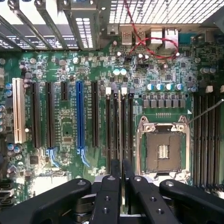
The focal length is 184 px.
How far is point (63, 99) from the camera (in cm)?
24.8
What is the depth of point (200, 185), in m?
0.264
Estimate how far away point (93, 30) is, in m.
0.187
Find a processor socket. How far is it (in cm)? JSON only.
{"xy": [162, 150], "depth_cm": 26.2}
